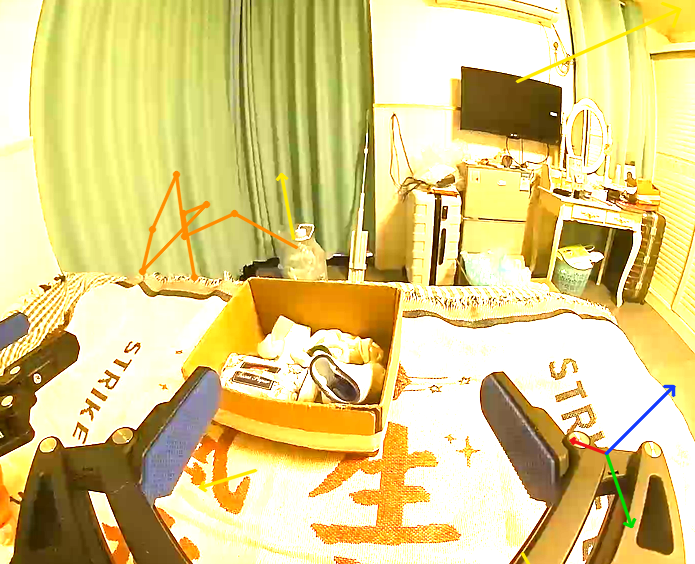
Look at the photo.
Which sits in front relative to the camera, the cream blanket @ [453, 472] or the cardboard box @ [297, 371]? The cream blanket, it seems.
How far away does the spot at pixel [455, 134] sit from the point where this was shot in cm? Maybe 176cm.
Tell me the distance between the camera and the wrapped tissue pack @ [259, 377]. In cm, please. Estimated at 34cm.
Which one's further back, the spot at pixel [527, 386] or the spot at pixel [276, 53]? It would be the spot at pixel [276, 53].
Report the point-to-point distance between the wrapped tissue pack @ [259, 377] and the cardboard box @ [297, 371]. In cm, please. roughly 5cm
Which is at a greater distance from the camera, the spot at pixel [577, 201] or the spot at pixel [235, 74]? The spot at pixel [235, 74] is more distant.
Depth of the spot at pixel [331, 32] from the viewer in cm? Depth: 160cm.
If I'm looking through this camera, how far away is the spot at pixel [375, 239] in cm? The camera is 218cm from the spot at pixel [375, 239].
